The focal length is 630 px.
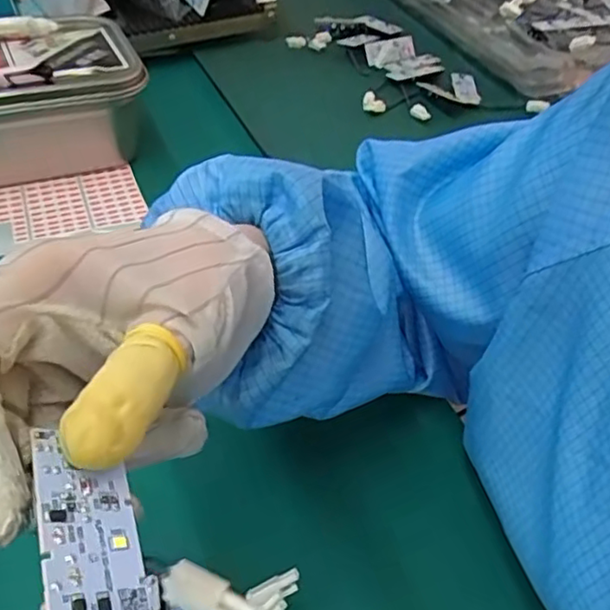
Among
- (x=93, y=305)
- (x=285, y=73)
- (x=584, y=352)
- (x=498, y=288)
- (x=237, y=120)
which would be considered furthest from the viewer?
(x=285, y=73)

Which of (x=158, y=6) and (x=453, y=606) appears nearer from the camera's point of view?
(x=453, y=606)

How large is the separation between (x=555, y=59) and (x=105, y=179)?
489mm

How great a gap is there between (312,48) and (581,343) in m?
0.626

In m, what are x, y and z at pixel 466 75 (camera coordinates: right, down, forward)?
(0.180, -0.253, 0.734)

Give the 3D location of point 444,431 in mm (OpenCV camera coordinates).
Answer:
(86, 80, 390)

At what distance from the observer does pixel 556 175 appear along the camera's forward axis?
28.7cm

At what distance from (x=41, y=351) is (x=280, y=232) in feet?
0.366

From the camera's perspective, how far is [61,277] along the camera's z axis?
0.179 m

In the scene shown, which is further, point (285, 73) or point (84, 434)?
point (285, 73)

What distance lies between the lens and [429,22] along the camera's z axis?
853 mm

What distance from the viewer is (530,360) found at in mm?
298

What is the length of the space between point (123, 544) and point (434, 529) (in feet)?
0.830

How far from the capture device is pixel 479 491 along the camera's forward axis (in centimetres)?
36.7

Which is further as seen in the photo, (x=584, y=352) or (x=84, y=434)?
(x=584, y=352)

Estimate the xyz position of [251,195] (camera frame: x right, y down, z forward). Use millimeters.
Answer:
(-23, -44, 266)

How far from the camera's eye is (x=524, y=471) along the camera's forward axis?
29.8cm

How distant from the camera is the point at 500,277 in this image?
1.045 ft

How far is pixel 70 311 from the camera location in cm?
17.9

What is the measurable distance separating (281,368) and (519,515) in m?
0.144

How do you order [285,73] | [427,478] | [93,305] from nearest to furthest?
[93,305]
[427,478]
[285,73]

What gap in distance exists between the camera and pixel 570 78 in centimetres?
68.5

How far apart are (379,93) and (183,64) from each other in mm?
233
